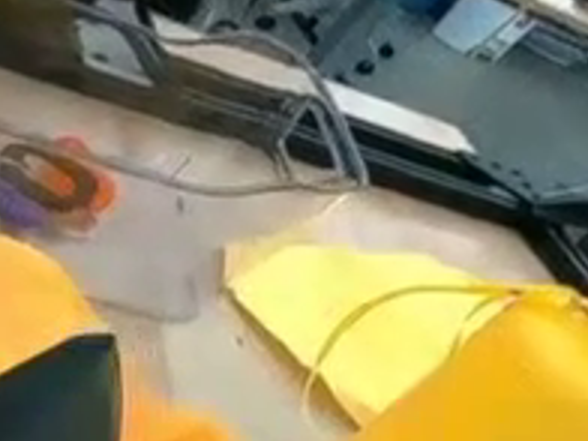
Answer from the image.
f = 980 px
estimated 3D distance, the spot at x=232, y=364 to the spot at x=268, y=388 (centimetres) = 1.9
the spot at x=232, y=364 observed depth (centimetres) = 45.5
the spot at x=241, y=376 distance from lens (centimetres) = 44.9
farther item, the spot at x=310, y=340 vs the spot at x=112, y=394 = spot at x=310, y=340
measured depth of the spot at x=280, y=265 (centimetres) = 53.6
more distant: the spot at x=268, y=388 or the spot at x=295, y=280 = spot at x=295, y=280
